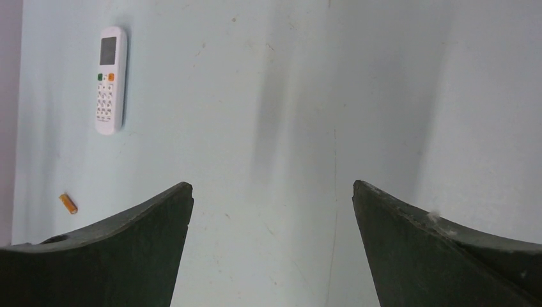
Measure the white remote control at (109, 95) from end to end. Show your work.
Physical size ≈ 14.3 cm
Endpoints: (107, 134), (114, 26)
Apparent size = √((114 - 107)² + (134 - 26)²) = 108 px
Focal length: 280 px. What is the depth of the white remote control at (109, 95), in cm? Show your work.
Depth = focal length × physical size / apparent size = 280 × 14.3 / 108 = 37.1 cm
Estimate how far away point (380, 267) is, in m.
0.111
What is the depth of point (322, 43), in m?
0.247
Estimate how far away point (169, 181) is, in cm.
34.6
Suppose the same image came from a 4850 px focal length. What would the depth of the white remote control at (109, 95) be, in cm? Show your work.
Depth = focal length × physical size / apparent size = 4850 × 14.3 / 108 = 642.2 cm
